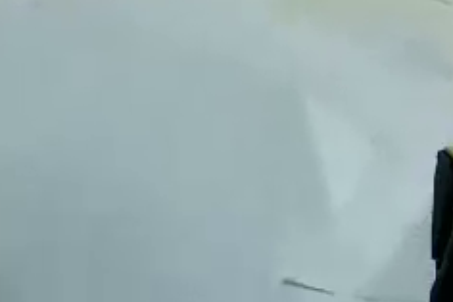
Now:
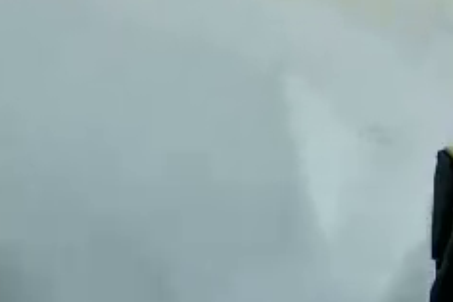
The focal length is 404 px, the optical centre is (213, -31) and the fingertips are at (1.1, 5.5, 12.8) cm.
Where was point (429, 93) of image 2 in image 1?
[424, 111]
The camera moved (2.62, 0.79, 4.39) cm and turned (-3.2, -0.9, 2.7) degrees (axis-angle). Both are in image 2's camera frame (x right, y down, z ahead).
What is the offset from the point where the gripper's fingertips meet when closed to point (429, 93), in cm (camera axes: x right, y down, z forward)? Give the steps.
Same point in image 1: (424, 111)
Lens distortion: too large to triangulate
Depth by eye ≈ 19.0 cm
Right of the camera ≈ 11.7 cm
Down from the camera ≈ 6.7 cm
Offset = (right, down, depth) - fingertips = (11.7, 6.7, 19.0) - (1.1, 5.5, 12.8) = (10.6, 1.2, 6.2) cm
Is that point where the fingertips would close? no
